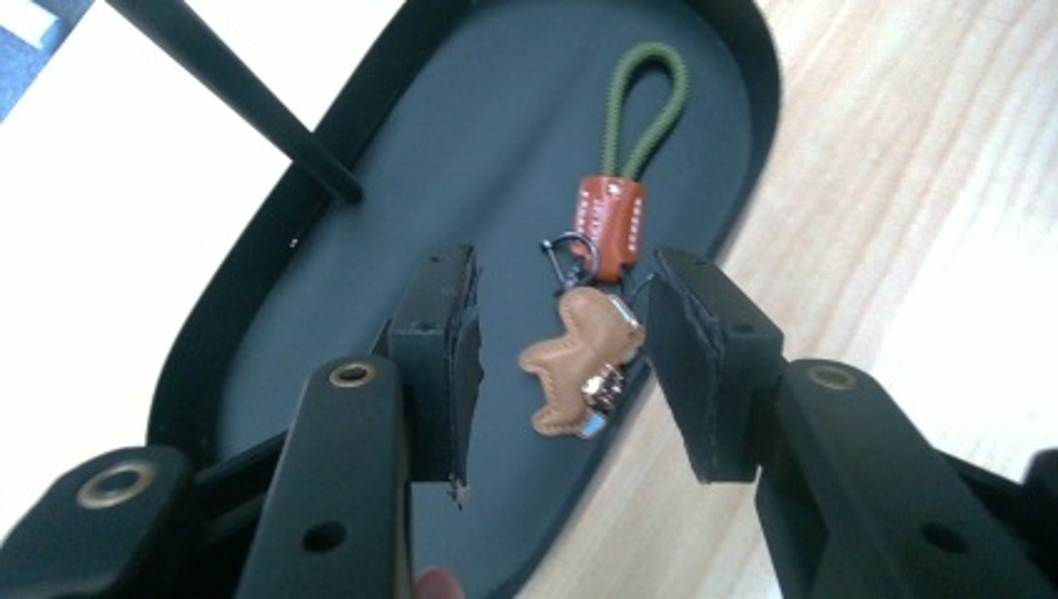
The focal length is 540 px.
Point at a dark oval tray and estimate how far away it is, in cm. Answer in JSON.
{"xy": [460, 126], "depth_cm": 23.5}
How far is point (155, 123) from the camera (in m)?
0.249
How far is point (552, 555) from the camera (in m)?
0.202
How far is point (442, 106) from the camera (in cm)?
23.7
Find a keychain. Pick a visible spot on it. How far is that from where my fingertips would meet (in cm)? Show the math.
Where the fingertips would meet: at (553, 276), depth: about 10.8 cm
Keychain: at (575, 360), depth: about 19.9 cm
Ahead = object depth - fingertip depth = 19.9 - 10.8 = 9.1 cm
Right of the fingertips: about 1.2 cm
Down from the fingertips: about 2.7 cm
Distance = sqrt(ahead^2 + right^2 + down^2) = sqrt(9.1^2 + 1.2^2 + 2.7^2) = 9.6 cm
